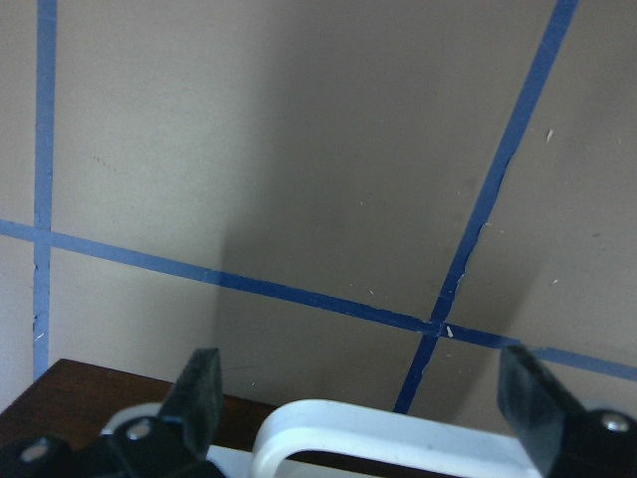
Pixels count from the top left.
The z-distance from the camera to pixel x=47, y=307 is 29.1 cm.
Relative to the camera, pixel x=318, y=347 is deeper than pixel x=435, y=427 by 15.4 cm.
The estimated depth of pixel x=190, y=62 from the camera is 23.1 cm.
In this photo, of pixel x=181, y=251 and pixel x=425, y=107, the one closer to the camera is pixel x=425, y=107.
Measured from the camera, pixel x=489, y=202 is 25.0 cm away.
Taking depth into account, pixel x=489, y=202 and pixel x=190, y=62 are 17.1 cm apart.
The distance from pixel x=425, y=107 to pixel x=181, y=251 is 15.7 cm.
